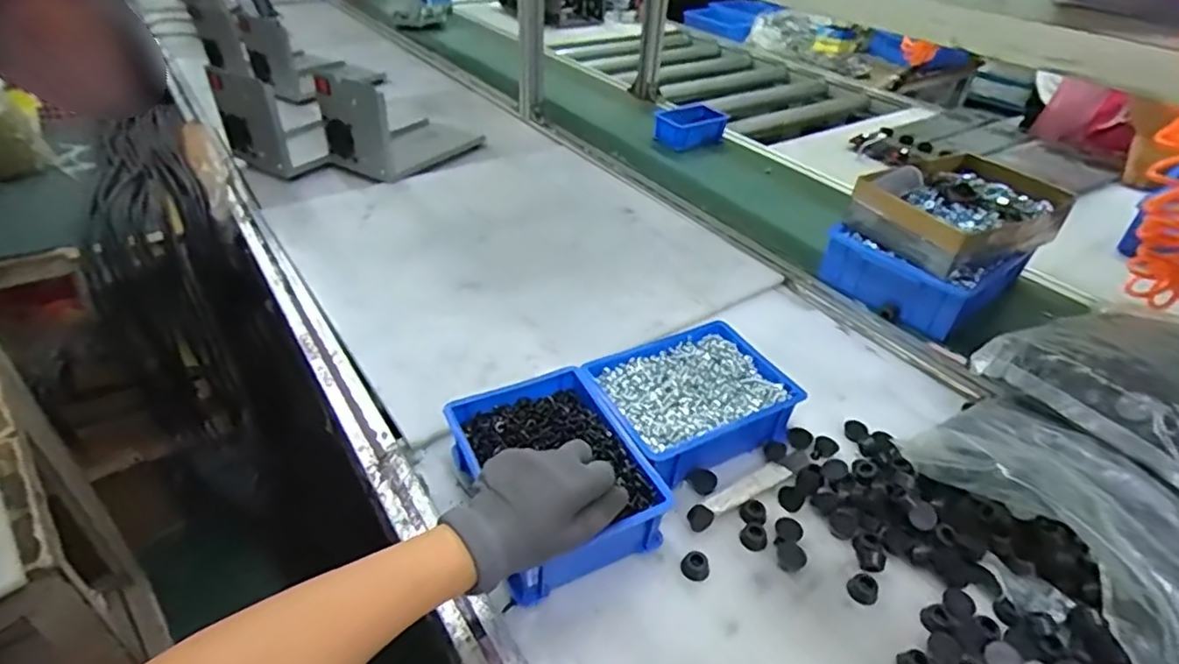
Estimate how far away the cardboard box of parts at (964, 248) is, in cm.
86.2
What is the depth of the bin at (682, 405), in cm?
66.3
